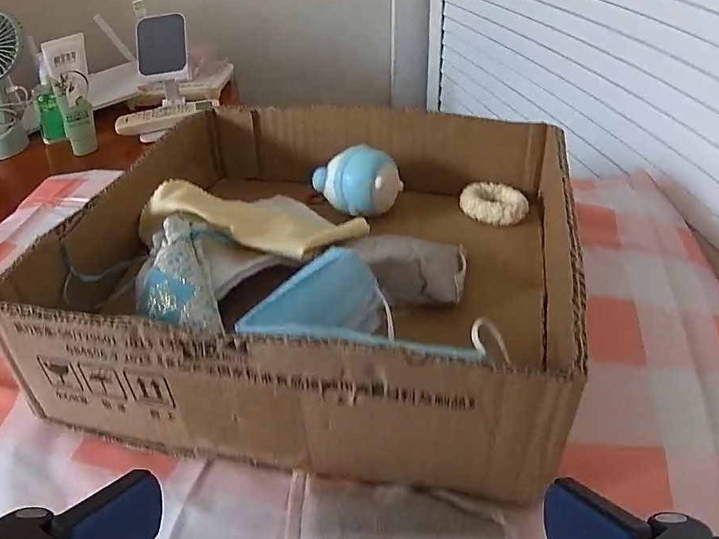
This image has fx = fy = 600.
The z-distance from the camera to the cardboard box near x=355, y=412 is 8.2 in.
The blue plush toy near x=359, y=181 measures 1.8 in across.
